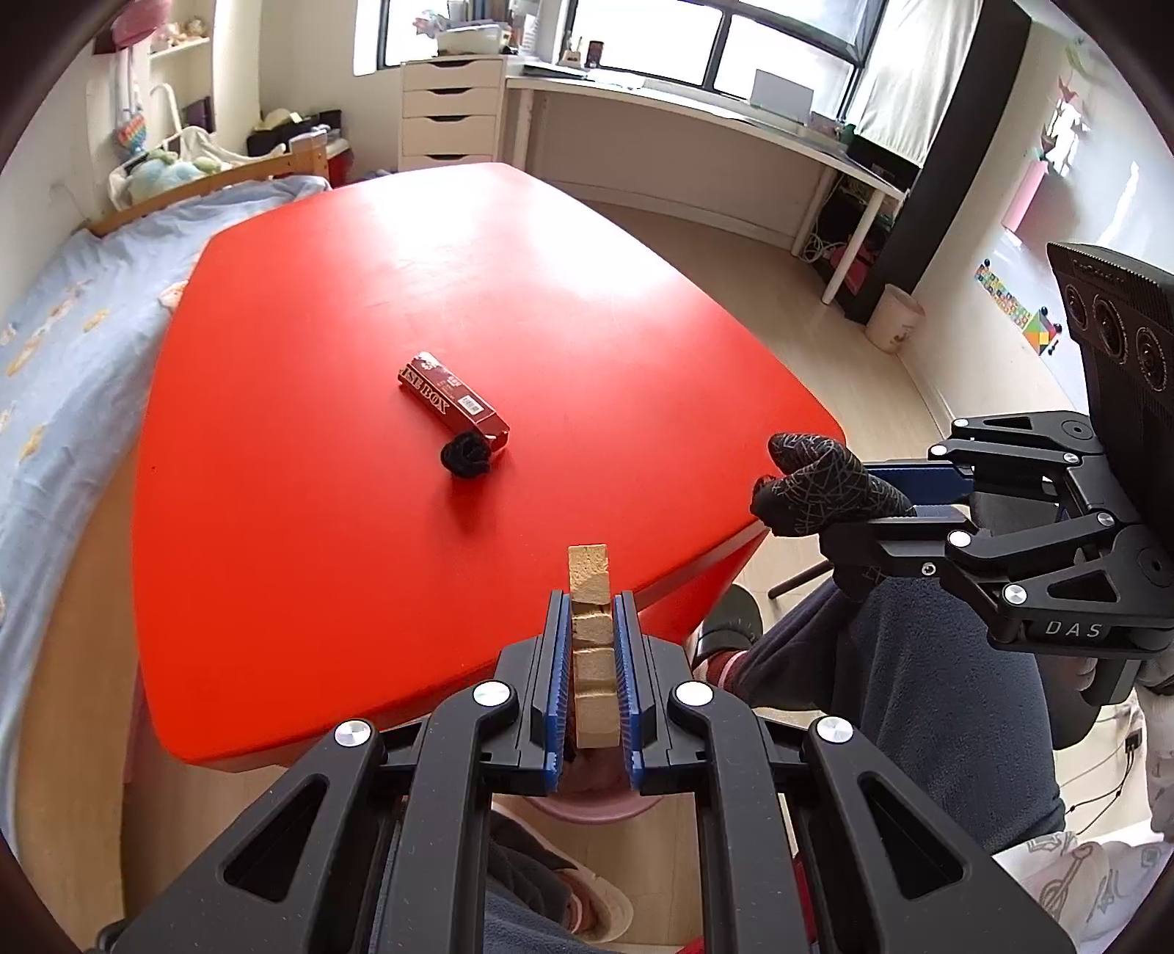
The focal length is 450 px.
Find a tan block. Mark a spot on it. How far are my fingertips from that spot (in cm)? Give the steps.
Where the fingertips would meet: at (591, 614), depth ≈ 13.1 cm
Tan block: at (588, 561), depth ≈ 13.4 cm
Forward = object depth − fingertip depth = 13.4 − 13.1 = 0.3 cm
Right of the fingertips ≈ -0.1 cm
Down from the fingertips ≈ -1.6 cm
Total distance = √(forward² + right² + down²) = √(0.3² + (-0.1)² + (-1.6)²) = 1.6 cm
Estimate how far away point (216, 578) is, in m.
0.183
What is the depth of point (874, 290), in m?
1.392
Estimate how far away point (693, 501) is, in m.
0.262
